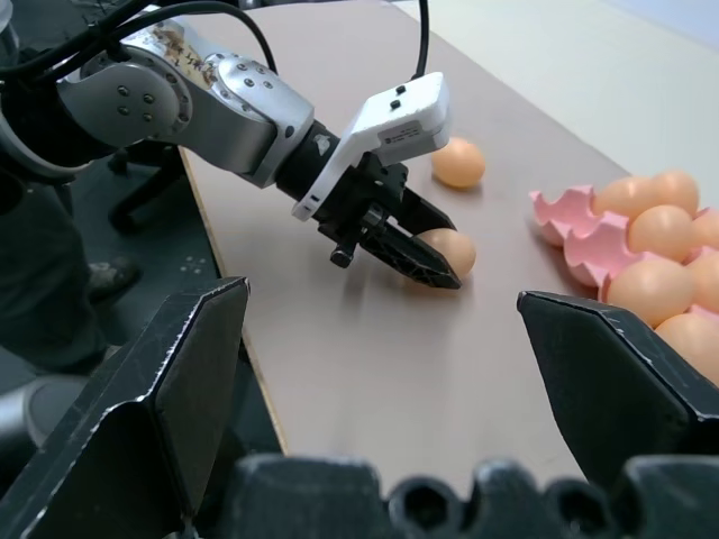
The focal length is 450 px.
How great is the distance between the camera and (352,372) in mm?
262

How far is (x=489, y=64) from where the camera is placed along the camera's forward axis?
0.574 metres

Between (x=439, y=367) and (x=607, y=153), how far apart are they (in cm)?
31.6

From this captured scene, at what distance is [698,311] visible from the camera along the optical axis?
0.262 meters

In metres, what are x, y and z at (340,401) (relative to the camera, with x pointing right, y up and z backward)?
(-0.007, -0.075, -0.249)

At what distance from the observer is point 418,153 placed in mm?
240

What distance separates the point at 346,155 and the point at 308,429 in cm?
15.0

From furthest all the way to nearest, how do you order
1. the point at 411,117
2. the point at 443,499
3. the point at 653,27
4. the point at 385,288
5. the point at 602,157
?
the point at 653,27 → the point at 602,157 → the point at 385,288 → the point at 411,117 → the point at 443,499

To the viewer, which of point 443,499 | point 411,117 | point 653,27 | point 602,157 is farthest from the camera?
point 653,27

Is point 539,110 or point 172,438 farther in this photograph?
point 539,110

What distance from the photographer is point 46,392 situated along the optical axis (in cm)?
35.8

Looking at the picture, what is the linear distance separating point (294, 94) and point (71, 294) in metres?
0.826

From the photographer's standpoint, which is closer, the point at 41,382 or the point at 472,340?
the point at 472,340

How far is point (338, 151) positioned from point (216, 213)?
144 millimetres

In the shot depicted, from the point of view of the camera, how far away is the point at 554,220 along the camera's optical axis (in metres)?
0.346

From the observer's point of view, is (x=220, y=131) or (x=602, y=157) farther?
(x=602, y=157)

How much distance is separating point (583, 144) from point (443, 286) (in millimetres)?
269

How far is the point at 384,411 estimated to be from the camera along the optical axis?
24.6 cm

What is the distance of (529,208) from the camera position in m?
0.374

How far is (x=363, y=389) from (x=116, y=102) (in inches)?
7.93

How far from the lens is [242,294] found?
99 millimetres

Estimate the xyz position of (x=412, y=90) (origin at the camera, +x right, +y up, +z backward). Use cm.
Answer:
(3.2, 9.6, -23.9)

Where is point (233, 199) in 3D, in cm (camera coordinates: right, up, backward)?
(-9.8, 5.5, -36.0)
